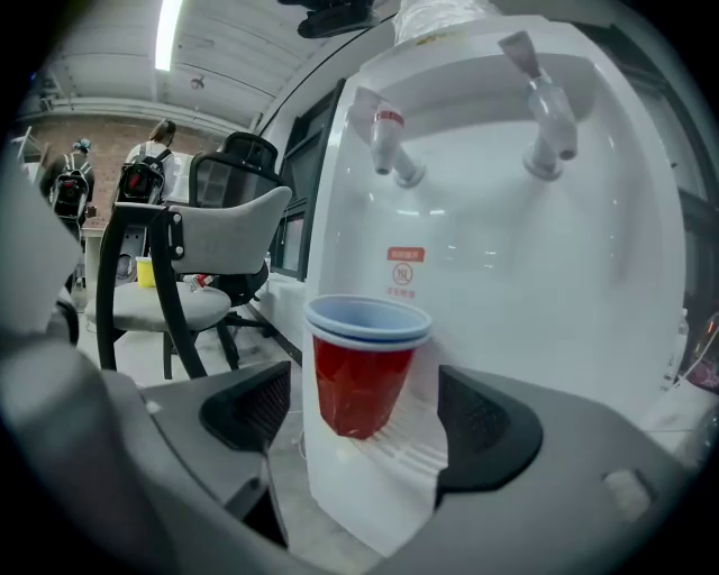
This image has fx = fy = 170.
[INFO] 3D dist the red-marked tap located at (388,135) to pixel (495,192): 0.086 m
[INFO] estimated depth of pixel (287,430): 0.487 m
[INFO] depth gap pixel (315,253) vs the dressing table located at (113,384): No dressing table in view
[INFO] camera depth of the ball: No ball in view
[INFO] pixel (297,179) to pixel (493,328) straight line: 2.217 m
